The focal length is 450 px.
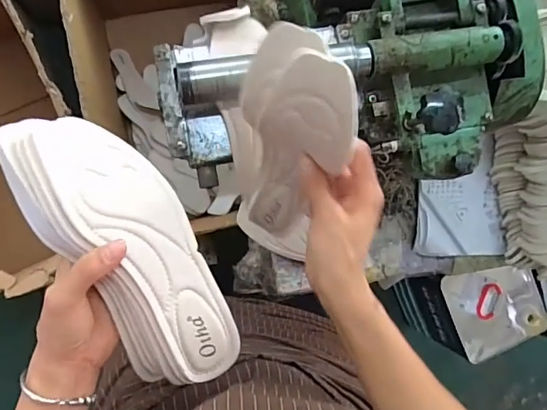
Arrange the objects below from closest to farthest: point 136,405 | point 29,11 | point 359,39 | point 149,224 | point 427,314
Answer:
point 149,224
point 136,405
point 359,39
point 29,11
point 427,314

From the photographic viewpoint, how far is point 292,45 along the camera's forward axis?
11.61 inches

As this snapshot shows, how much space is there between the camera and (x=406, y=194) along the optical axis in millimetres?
691

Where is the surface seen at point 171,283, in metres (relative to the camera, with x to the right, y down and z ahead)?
(-0.074, 0.056, 0.326)

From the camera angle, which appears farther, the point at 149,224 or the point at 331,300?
the point at 331,300

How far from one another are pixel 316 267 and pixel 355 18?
271mm

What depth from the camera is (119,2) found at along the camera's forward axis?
1.245 metres

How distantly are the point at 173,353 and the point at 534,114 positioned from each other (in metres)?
0.556

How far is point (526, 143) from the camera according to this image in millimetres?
670

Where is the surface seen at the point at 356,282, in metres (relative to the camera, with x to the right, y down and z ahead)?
(0.064, 0.059, 0.349)

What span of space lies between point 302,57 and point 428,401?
10.53 inches

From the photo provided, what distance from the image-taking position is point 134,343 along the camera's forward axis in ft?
1.123

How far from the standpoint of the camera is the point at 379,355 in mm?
352

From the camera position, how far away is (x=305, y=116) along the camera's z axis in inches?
12.82

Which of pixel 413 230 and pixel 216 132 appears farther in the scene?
pixel 413 230

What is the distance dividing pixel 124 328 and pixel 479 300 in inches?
39.57

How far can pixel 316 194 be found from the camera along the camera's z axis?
361mm

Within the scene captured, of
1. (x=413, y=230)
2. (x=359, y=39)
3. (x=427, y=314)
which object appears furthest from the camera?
(x=427, y=314)

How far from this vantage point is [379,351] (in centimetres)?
35.2

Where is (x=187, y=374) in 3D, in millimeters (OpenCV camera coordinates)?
(-64, 125, 335)

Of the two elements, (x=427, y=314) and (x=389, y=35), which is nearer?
(x=389, y=35)

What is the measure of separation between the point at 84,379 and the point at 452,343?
40.77 inches

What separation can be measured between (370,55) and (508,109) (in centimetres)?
19.0
